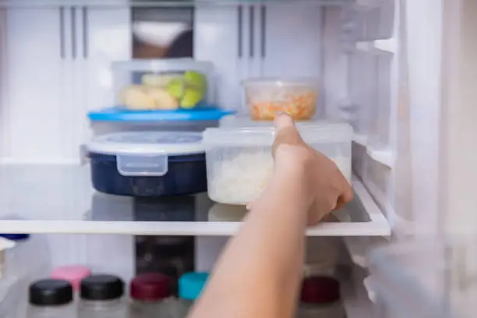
The distance between the camera and the blue lid located at column 158, row 115 comes out to five feet.
The distance between the camera and the container lid located at column 269, row 134 comes out to four feet.
The distance between the camera and the container with orange food located at column 281, row 98 comes out to four feet.
The distance between the camera and the plastic food container located at column 256, row 161 comes out to four feet.
